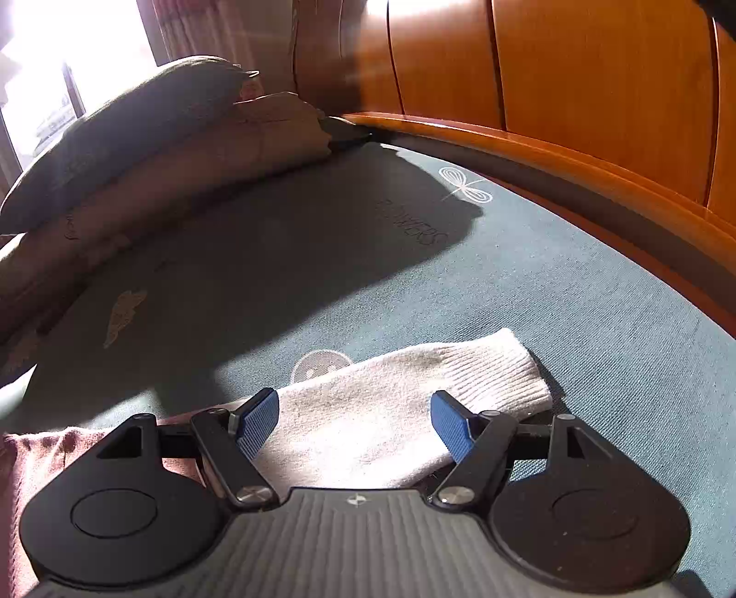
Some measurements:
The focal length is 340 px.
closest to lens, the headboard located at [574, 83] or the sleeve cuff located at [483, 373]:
sleeve cuff
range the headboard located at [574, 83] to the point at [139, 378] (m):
0.51
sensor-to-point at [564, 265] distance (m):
0.24
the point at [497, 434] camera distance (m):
0.08
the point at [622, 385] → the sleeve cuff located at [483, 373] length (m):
0.09
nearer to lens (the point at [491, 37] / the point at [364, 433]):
point at [364, 433]
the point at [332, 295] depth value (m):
0.30
